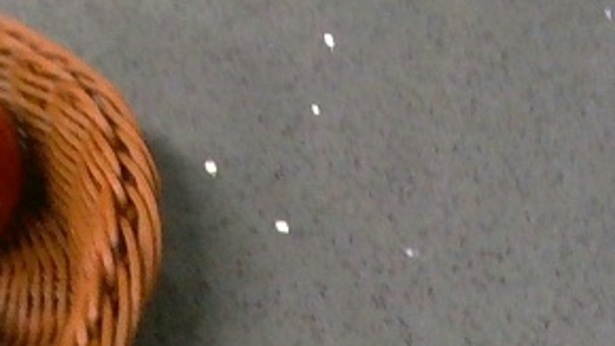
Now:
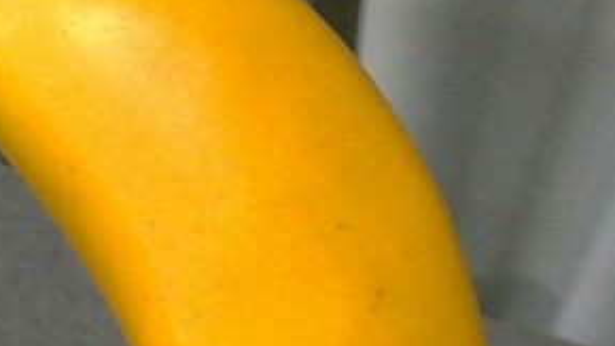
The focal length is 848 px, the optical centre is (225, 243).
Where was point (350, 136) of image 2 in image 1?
moved
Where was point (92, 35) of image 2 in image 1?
moved
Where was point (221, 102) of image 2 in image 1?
moved
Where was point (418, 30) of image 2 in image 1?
out of view
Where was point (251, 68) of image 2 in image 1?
moved
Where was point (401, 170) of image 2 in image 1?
moved
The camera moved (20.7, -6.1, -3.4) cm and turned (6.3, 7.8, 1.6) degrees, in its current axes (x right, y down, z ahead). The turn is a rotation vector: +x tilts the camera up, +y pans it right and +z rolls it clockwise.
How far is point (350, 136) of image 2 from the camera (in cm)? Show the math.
Match in image 1: it moved, so can't triangulate
Depth ≈ 8.1 cm
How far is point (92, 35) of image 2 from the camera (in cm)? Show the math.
Match in image 1: it moved, so can't triangulate
Depth ≈ 8.2 cm
